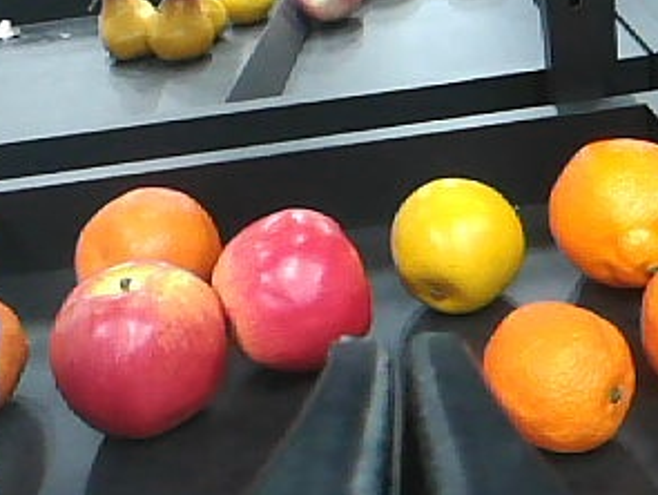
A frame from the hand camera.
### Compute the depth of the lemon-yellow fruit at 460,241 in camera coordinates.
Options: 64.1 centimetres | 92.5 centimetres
64.1 centimetres

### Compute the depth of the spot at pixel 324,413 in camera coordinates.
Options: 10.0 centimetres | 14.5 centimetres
10.0 centimetres

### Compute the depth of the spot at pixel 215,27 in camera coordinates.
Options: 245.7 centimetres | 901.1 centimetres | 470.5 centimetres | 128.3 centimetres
128.3 centimetres

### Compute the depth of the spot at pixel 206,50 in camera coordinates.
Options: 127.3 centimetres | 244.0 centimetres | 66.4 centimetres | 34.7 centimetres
127.3 centimetres

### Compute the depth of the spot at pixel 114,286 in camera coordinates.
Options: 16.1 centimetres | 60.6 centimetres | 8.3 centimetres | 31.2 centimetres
60.6 centimetres

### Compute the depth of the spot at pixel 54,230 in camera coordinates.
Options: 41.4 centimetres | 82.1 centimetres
82.1 centimetres

